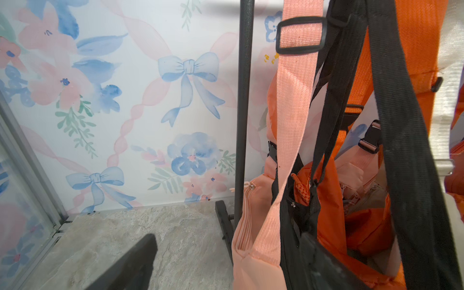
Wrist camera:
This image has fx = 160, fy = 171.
If the black plastic buckle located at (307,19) were slid left in the camera's view with the gripper held still, would the two get closer?
yes
If the robot shifts sideways to the camera's right, does it go away from or toward the black plastic buckle?
toward
